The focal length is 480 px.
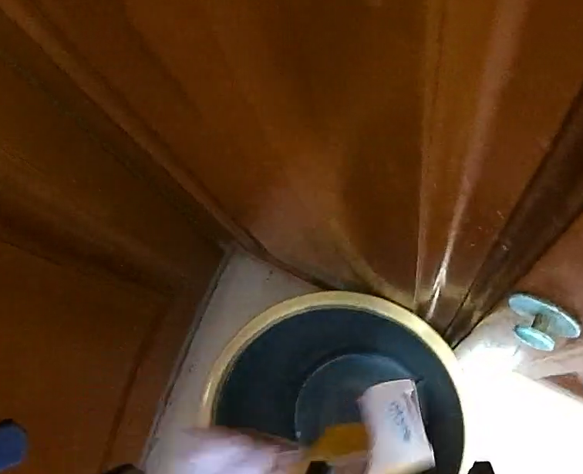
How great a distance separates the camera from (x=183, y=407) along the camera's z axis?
2.049 ft

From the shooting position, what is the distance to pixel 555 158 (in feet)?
0.325

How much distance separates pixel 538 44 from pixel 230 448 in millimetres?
369

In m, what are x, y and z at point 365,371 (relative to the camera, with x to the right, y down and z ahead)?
(0.090, 0.164, 0.558)

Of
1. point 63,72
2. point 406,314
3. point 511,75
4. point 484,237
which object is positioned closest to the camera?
point 511,75

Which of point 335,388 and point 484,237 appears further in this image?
point 335,388

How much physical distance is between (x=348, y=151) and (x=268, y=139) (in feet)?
0.139

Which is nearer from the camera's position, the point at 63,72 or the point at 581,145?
the point at 581,145

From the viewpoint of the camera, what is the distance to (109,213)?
15.90 inches

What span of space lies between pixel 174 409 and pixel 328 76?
60.0cm

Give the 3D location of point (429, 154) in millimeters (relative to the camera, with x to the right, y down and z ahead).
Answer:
(40, -26, 137)

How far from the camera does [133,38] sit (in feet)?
0.517

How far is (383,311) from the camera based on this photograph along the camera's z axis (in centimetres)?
38.1

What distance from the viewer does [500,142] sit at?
0.109 meters

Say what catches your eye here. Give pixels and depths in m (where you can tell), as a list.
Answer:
- yellow scrap (344, 440)
- white printed packet (398, 431): 0.352 m
- bin (251, 354): 0.427 m

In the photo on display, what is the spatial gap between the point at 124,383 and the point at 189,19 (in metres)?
0.468

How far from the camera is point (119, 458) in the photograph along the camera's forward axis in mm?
527

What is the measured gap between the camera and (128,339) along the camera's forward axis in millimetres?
492
